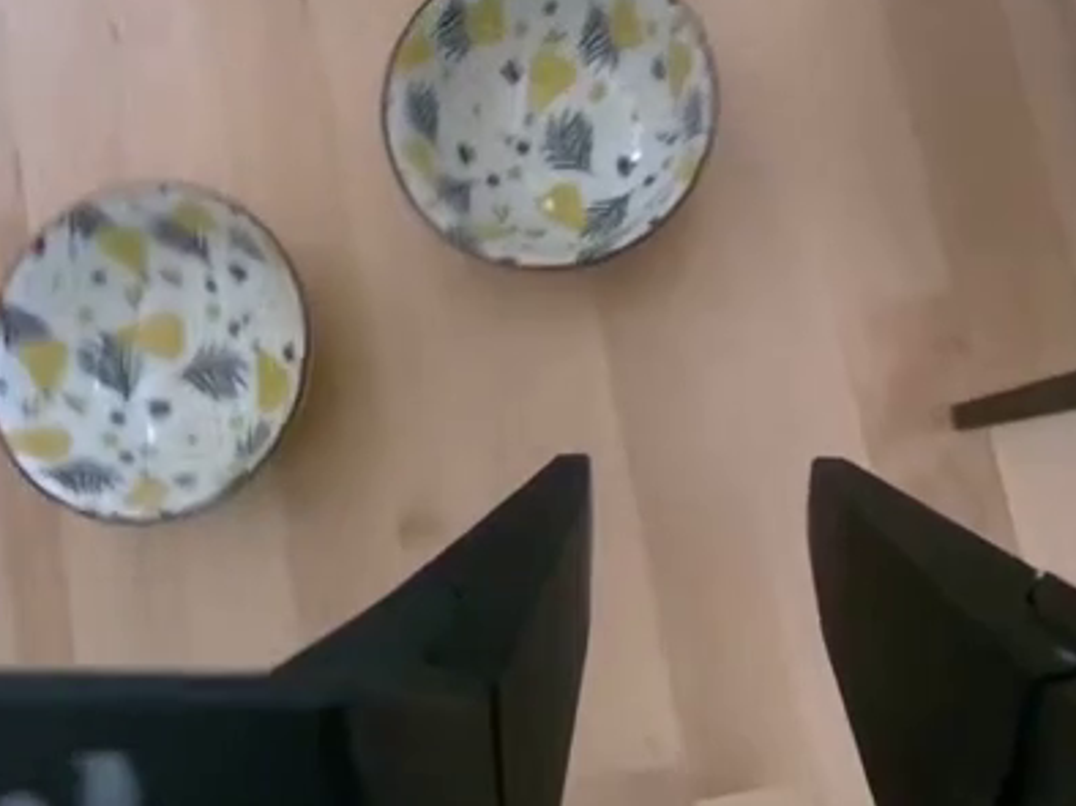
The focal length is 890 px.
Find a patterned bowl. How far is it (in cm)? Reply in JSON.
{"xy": [550, 94], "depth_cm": 36.8}
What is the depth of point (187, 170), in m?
0.390
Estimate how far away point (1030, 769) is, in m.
0.061
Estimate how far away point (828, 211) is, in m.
0.367
